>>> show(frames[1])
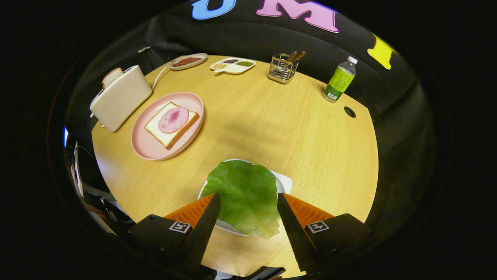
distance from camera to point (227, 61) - 43 cm.
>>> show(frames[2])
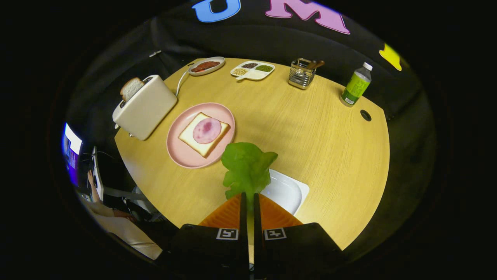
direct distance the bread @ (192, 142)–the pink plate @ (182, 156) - 5 cm.
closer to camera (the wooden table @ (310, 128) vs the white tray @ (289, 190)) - The white tray.
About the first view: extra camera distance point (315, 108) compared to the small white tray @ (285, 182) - 12 cm.
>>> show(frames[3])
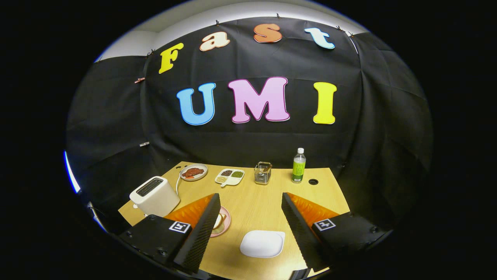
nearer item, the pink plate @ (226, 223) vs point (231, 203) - The pink plate @ (226, 223).
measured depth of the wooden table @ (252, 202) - 53 cm.
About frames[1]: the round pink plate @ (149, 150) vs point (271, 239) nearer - Point (271, 239).
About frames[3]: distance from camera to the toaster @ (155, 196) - 36 cm.
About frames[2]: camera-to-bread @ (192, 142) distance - 29 cm.
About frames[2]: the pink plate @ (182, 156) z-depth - 29 cm.
